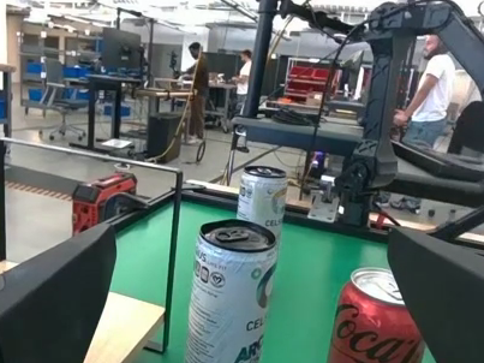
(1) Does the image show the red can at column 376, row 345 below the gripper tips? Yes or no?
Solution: Yes.
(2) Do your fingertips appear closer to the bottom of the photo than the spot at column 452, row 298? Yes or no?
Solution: No.
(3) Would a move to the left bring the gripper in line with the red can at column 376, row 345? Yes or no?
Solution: No
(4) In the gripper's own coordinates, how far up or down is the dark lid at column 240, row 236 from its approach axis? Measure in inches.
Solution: Move the gripper 3.0 in down.
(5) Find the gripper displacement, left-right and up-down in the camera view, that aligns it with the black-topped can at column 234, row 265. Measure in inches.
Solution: I'd say 0.0 in left and 3.2 in down.
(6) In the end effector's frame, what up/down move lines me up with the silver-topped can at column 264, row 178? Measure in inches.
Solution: You'd move 4.0 in down.
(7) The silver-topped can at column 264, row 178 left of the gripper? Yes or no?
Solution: No
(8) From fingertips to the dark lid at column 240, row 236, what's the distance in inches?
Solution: The gap is 6.3 in.
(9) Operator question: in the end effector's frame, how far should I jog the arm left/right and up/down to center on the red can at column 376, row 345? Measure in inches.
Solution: Move the gripper 3.8 in right and 5.7 in down.
